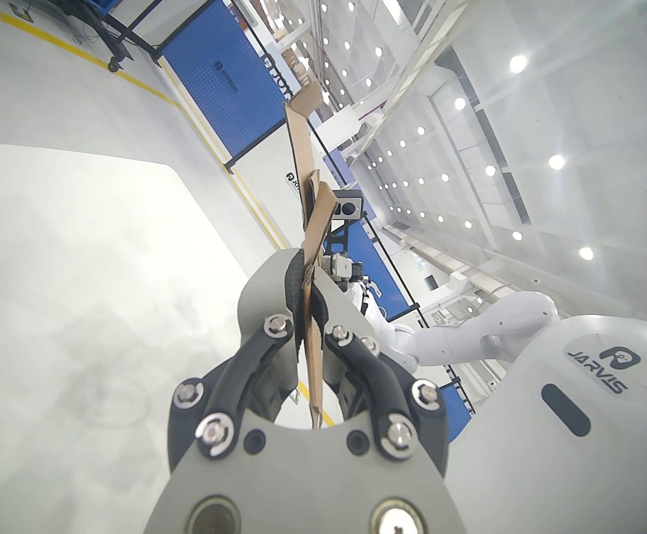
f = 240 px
Is pixel x=432, y=231 farther from the camera than pixel x=117, y=123, or is it the other way around?
A. pixel x=117, y=123
B. pixel x=432, y=231
B
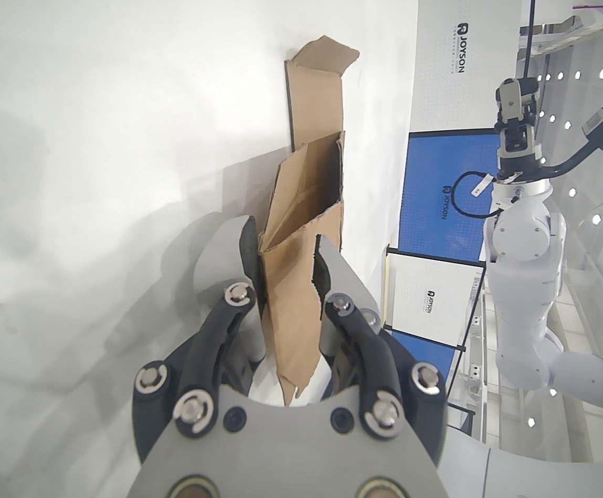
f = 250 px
Is pixel x=203, y=126 farther from the camera than pixel x=287, y=452, or is it the other way around?
A. pixel x=287, y=452
B. pixel x=203, y=126
B
